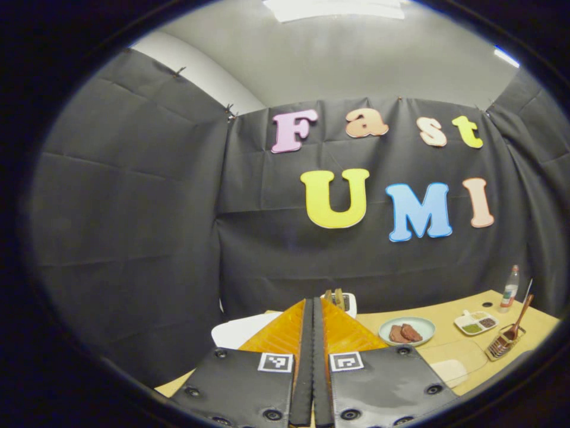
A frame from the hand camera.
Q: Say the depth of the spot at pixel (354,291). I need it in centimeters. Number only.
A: 86.3
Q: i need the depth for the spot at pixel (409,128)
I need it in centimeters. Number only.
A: 84.7
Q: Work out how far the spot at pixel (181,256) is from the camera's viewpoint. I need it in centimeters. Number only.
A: 88.0
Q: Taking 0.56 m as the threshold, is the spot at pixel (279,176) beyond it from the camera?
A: yes
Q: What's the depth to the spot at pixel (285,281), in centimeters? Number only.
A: 97.2
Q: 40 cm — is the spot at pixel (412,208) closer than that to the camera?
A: no
